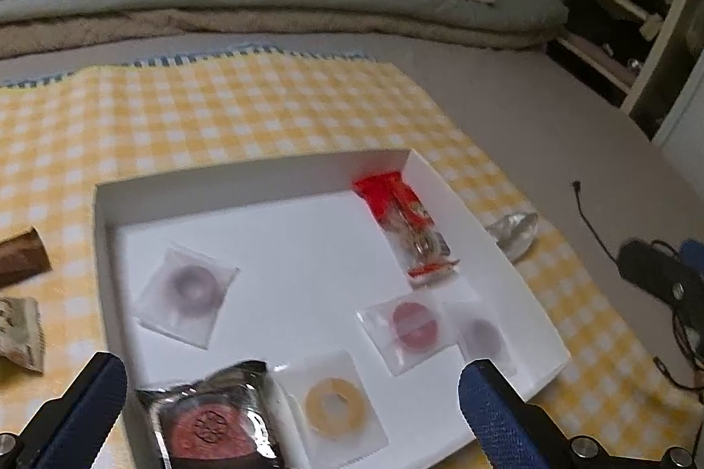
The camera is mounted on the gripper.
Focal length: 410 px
the red snack pack at (421, 249) breadth (centimeters) = 4.6
distance from the white tray at (313, 258) to the red snack pack at (421, 249) (centimeters) = 9.3
the red snack pack at (421, 249) range from camera (centimeters) = 33.9
